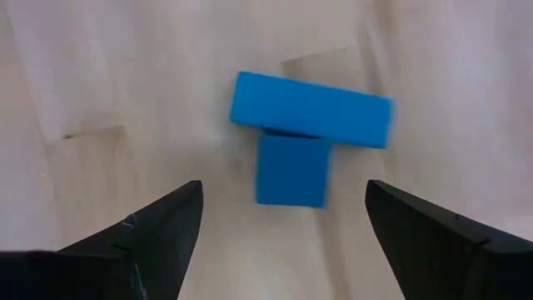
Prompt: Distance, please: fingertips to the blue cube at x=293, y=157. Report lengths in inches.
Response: approx 0.6 inches

